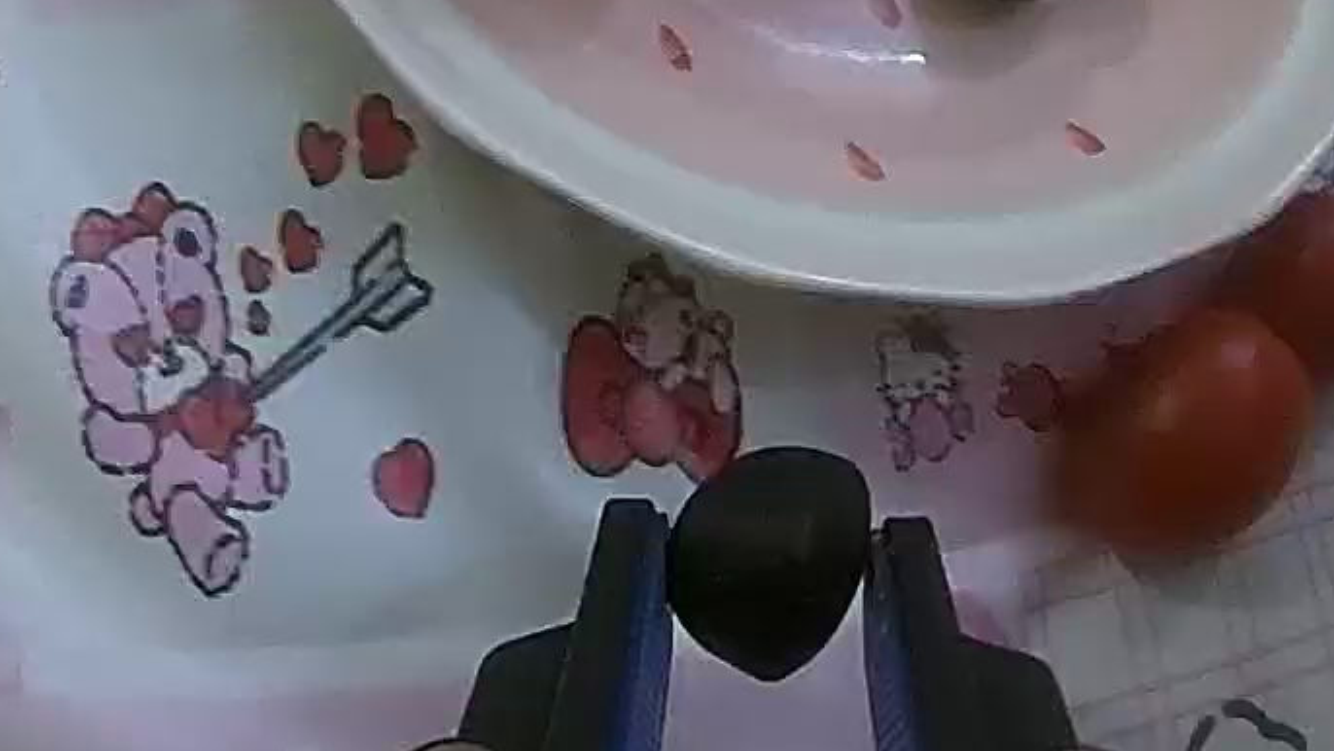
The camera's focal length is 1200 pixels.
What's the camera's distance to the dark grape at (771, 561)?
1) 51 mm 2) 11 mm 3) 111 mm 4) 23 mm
3
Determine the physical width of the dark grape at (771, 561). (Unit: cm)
1.9 cm
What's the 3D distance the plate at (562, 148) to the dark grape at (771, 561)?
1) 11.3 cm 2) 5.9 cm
2
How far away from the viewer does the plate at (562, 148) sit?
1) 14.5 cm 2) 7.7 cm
1
